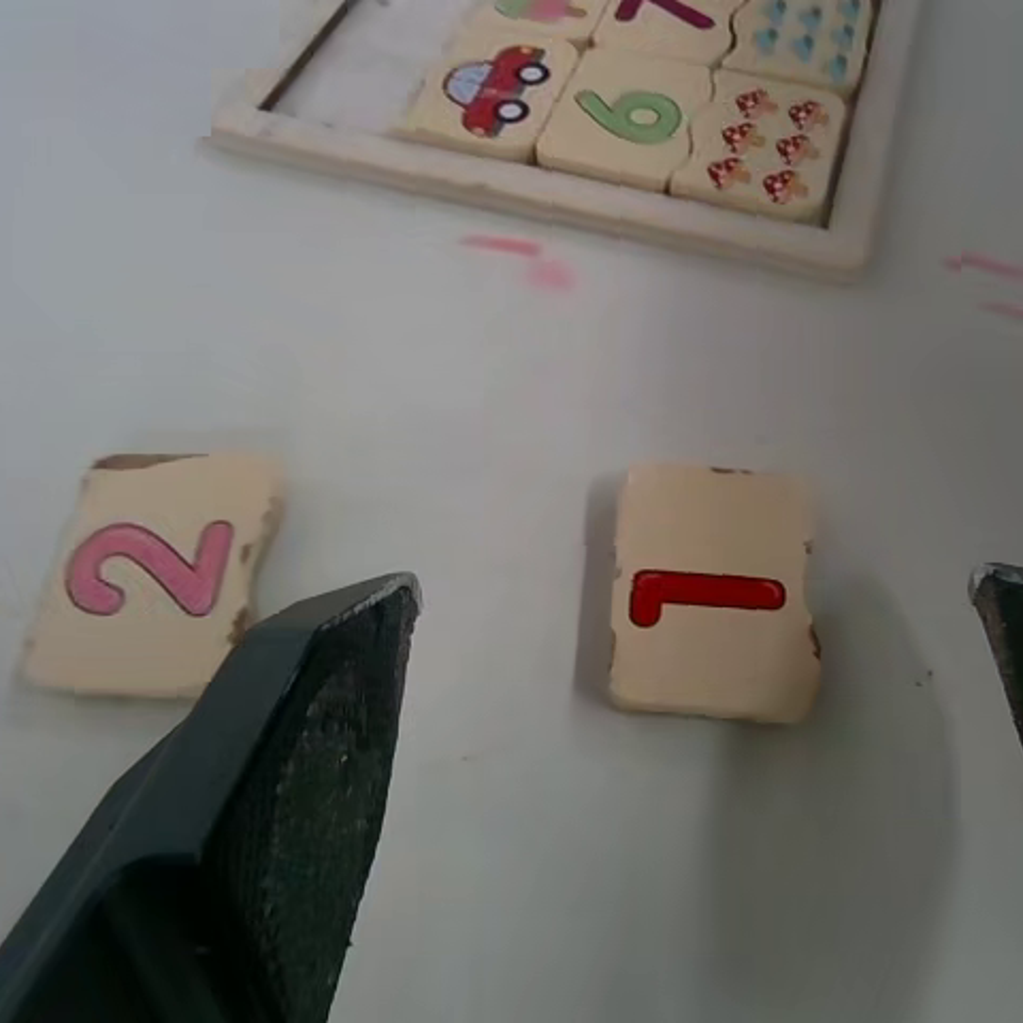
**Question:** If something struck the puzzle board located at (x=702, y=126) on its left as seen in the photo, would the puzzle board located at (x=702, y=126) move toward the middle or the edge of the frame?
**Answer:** the edge

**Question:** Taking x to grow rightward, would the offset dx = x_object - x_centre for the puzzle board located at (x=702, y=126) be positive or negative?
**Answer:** positive

